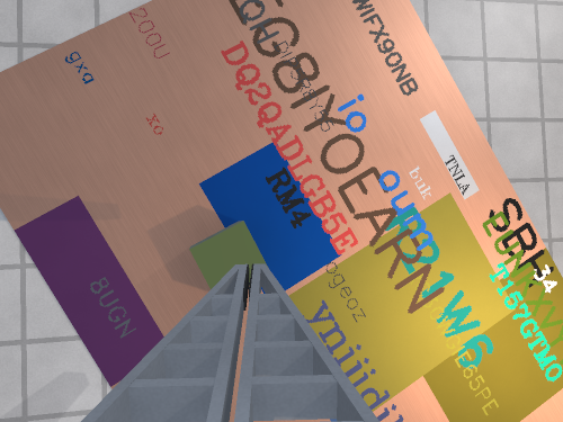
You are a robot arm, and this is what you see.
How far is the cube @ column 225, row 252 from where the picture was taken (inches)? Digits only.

8.2

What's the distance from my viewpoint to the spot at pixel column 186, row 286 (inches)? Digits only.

9.1

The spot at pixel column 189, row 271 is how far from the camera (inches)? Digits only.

9.1

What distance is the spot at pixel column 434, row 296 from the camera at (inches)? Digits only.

10.0

